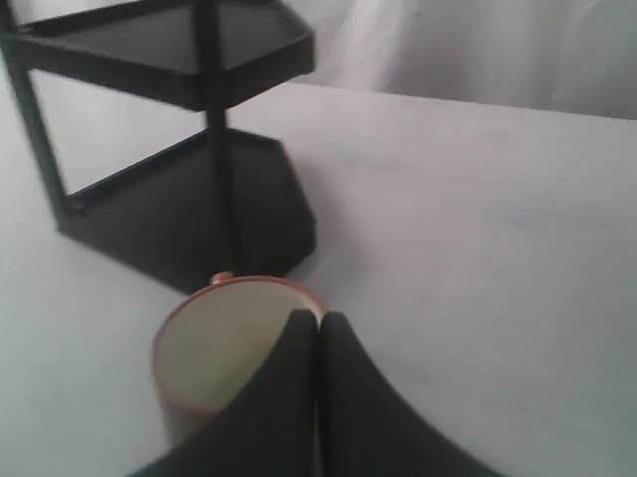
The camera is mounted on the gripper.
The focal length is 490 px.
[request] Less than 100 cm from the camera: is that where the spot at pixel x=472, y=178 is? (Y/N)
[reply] Y
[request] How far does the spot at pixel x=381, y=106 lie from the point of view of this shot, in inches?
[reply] 28.6 in
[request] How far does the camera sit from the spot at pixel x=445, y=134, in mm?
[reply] 632 mm
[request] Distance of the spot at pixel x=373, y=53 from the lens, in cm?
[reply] 80.2 cm
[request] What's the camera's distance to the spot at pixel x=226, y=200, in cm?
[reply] 31.4 cm
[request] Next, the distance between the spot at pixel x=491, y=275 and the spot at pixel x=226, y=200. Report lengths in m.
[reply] 0.223 m
